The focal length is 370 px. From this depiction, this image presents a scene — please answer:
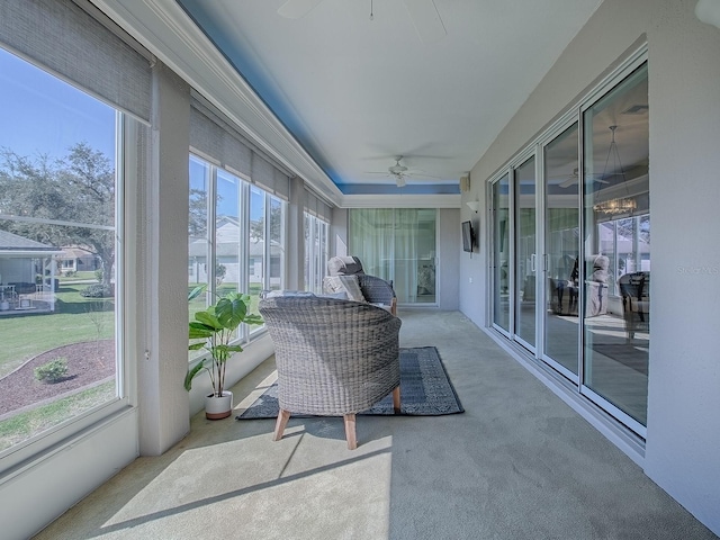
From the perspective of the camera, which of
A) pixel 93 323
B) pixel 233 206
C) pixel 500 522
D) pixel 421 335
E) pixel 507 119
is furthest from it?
pixel 421 335

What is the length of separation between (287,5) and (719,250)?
211cm

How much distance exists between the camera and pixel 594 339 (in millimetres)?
2533

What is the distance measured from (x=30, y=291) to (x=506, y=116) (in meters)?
4.29

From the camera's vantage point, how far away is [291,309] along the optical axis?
6.52 ft

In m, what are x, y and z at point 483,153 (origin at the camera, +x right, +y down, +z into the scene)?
(1.81, -1.71, 5.44)

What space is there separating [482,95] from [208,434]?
3642 mm

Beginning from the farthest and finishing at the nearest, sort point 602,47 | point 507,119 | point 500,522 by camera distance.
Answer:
1. point 507,119
2. point 602,47
3. point 500,522

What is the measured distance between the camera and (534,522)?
149 cm

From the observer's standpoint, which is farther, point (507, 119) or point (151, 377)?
point (507, 119)

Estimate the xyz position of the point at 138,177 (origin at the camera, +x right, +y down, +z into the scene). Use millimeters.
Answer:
(-1206, -506, 2018)

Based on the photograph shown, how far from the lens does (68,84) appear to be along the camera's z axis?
1637 mm

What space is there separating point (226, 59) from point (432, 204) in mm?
5778

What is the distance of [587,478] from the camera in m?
1.78

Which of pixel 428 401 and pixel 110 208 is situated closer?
pixel 110 208

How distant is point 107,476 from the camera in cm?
181

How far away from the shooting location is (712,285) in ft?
4.74

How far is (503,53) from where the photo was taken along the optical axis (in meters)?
2.81

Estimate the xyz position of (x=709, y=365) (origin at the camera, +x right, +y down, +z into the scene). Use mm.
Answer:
(1384, 377, 1465)

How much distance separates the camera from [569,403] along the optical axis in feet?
8.66

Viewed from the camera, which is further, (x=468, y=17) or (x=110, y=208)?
(x=468, y=17)

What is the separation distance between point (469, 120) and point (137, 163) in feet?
11.4

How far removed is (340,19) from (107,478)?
2927 millimetres
